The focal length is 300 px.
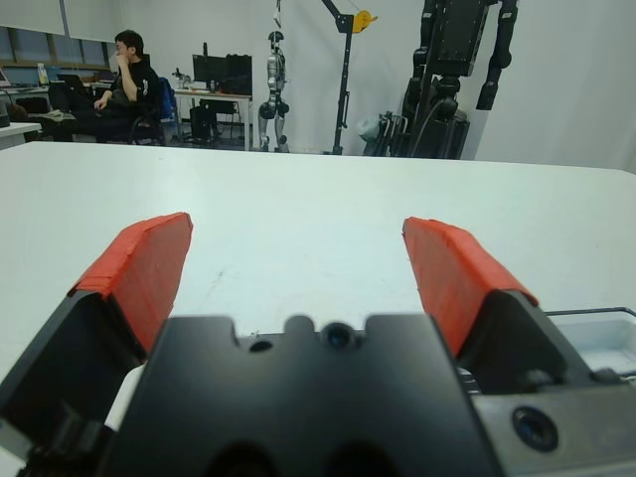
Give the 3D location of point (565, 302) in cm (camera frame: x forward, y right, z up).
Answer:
(22.4, 20.2, -3.9)

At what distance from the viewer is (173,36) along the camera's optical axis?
313.7 centimetres

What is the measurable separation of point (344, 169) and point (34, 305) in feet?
1.618

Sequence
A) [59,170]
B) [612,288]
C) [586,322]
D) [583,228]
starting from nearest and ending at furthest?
[586,322] → [612,288] → [583,228] → [59,170]

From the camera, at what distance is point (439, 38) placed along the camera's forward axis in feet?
4.660

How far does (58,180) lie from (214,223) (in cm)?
28.1

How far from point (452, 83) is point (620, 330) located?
1.732 m

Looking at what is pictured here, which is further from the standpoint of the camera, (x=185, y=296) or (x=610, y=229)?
(x=610, y=229)

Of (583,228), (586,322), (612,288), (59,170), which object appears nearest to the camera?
(586,322)

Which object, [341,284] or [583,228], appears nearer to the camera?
[341,284]

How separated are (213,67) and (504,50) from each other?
7.593 ft

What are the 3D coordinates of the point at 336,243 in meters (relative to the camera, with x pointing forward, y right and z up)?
(0.290, 0.035, 0.007)

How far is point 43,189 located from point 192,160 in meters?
0.241

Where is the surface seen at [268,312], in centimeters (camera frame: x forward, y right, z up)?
(19.7, -2.1, -4.1)

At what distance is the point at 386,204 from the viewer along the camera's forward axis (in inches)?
15.80

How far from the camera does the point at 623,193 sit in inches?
20.64

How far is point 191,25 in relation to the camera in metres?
3.063

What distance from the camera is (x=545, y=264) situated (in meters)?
0.274

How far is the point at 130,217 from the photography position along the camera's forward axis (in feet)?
1.054

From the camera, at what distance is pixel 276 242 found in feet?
0.937

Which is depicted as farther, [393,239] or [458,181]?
[458,181]

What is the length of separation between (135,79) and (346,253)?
2668mm

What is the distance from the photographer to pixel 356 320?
0.195 meters
